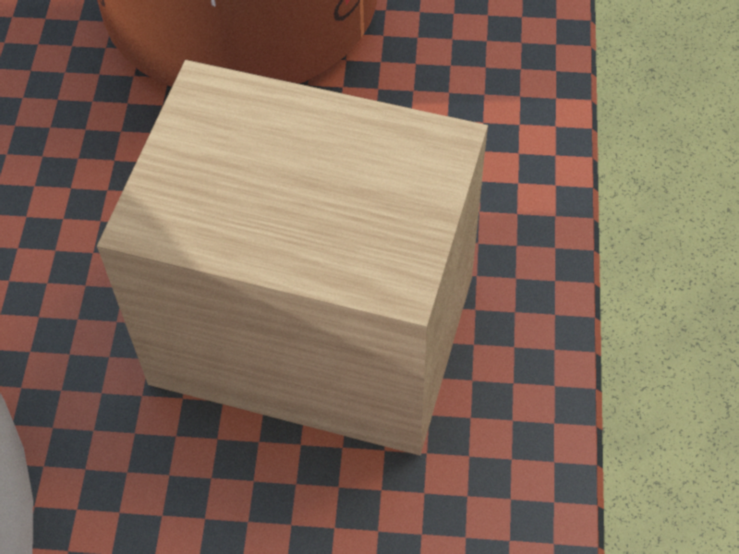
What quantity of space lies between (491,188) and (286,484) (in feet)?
0.336

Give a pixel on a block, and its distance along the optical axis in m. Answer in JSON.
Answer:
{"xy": [298, 252], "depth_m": 0.263}

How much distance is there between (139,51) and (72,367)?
0.094 meters

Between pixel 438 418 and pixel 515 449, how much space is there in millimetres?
21

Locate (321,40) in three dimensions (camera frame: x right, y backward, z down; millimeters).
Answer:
(-13, -354, -67)

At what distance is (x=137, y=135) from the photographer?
1.186ft

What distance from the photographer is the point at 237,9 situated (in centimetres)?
33.1

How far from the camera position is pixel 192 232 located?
26.6 centimetres

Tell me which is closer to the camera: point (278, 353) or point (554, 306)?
point (278, 353)

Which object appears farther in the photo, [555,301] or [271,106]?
[555,301]

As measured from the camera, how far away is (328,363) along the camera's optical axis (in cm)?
28.0

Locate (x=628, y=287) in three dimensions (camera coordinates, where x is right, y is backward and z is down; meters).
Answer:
(0.269, -1.307, 0.011)

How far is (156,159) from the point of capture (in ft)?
0.905

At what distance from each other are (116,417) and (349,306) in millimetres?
89

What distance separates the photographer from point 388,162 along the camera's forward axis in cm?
27.5

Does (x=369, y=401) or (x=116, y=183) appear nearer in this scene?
(x=369, y=401)

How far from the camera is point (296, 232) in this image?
0.871ft

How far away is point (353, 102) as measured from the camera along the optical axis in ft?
0.930
